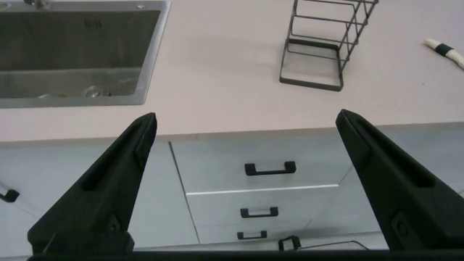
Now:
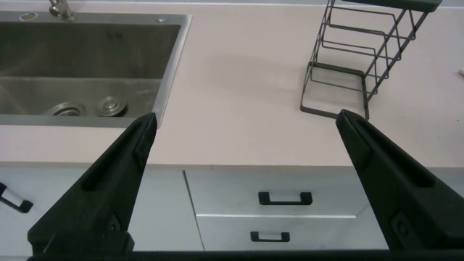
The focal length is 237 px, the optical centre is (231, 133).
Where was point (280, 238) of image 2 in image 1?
[269, 212]
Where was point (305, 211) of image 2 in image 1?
[290, 181]
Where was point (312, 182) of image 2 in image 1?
[296, 151]
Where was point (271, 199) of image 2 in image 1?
[257, 170]
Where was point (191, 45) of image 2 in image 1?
[171, 28]
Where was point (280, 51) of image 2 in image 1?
[259, 31]
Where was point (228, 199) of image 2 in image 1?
[215, 172]
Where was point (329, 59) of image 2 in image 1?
[303, 34]
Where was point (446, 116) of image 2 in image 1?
[413, 81]
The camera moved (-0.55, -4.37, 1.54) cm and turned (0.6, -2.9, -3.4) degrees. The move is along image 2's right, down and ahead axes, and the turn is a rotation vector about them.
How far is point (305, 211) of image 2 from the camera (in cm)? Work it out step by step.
Match in image 1: (290, 181)
Lens distortion: small
With the camera's turn undone = (290, 181) rotated by (-0.6, 2.9, 3.4) degrees = (300, 188)
Parallax in y = 188 - 211 = -23 px
Pixels from centre = 188 - 133 = 55 px
Depth = (focal length * move down - pixels from centre * move ahead) / parallax = (237 * (-4.37) - 55 * 1.54) / (-23) = (-1035.69 - 84.7) / (-23) = -1120.39 / (-23) = 48.7 cm
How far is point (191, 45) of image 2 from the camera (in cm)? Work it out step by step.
Match in image 1: (171, 28)
Lens distortion: small
With the camera's turn undone = (171, 28) rotated by (-0.6, 2.9, 3.4) degrees = (190, 29)
Parallax in y = 29 - 45 = -16 px
Pixels from centre = 29 - 133 = -104 px
Depth = (focal length * move down - pixels from centre * move ahead) / parallax = (237 * (-4.37) - (-104) * 1.54) / (-16) = (-1035.69 - (-160.16)) / (-16) = -875.53 / (-16) = 54.7 cm
